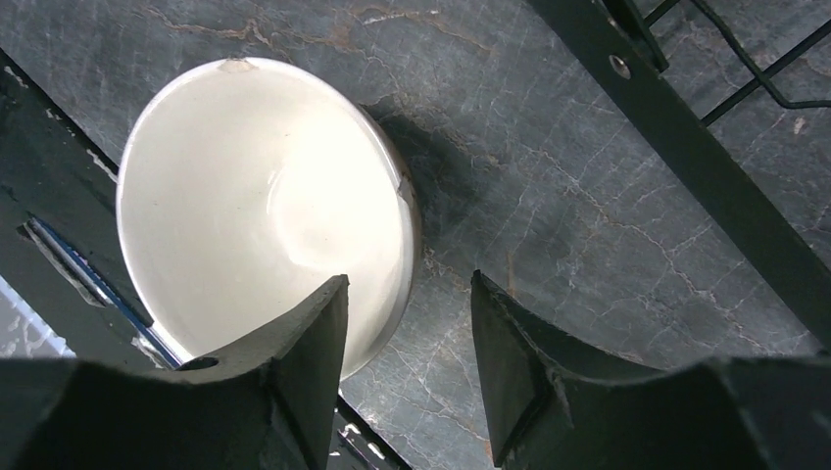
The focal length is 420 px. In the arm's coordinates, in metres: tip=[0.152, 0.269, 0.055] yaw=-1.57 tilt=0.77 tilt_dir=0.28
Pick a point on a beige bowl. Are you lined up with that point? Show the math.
Beige bowl: at (267, 201)
Spot straight below the gripper: (408, 284)
Error right in the picture ~ -0.078 m
Error up in the picture ~ 0.026 m
Picture right, in the arm's axes = (cos(yaw), sin(yaw)) = (cos(-1.57), sin(-1.57)) = (0.001, -1.000)
Picture up, in the arm's axes = (-sin(yaw), cos(yaw)) = (1.000, 0.001)
Move = error right * picture right + error up * picture up = -0.078 * (0.001, -1.000) + 0.026 * (1.000, 0.001) = (0.026, 0.078) m
New position = tip + move = (0.152, 0.269) + (0.026, 0.078) = (0.178, 0.347) m
Length of the move = sqrt(0.026**2 + 0.078**2) = 0.082 m
Lined up (within 0.02 m)? 0.082 >= 0.02, so no
